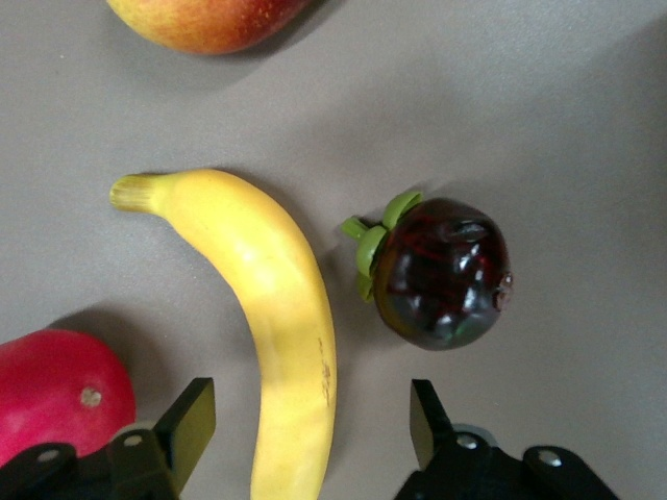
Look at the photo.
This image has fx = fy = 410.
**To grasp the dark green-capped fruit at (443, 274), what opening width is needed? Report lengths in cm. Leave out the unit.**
5.1

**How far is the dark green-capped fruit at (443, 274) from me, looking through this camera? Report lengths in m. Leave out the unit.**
0.149

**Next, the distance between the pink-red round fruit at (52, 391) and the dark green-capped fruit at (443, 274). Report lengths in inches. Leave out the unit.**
6.3

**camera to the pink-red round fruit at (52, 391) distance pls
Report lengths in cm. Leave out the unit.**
15.9

